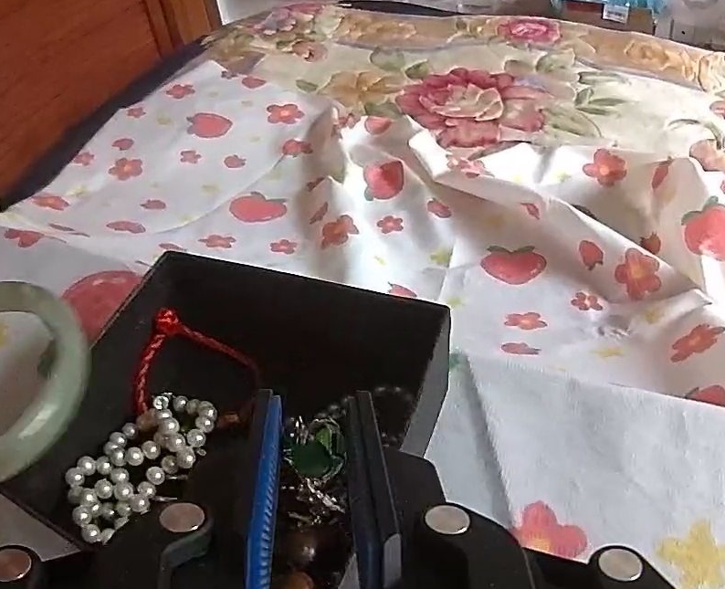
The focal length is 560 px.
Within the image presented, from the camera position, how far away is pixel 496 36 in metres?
1.095

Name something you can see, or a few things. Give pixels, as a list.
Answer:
- green pendant necklace (316,450)

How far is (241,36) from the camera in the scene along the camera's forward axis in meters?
1.144

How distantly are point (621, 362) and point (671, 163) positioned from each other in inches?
13.32

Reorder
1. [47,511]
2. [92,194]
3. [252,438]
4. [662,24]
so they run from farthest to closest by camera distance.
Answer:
[662,24] > [92,194] > [47,511] > [252,438]

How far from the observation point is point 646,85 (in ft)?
3.019

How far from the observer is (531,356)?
52.4 centimetres

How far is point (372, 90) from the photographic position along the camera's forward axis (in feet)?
3.307

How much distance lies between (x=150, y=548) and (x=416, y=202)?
704 millimetres

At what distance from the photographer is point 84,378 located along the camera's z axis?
127mm

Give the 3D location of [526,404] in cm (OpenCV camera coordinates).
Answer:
(7.0, 4.7, 23.0)

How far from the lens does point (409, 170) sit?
78.4 centimetres

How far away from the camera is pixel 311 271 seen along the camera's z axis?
0.644 metres

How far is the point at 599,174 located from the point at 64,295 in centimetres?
71.0

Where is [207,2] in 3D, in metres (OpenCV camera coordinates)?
(-0.616, -1.195, 2.017)

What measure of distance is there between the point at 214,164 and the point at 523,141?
0.486 metres

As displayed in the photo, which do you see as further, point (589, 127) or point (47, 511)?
point (589, 127)

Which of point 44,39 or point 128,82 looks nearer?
point 44,39
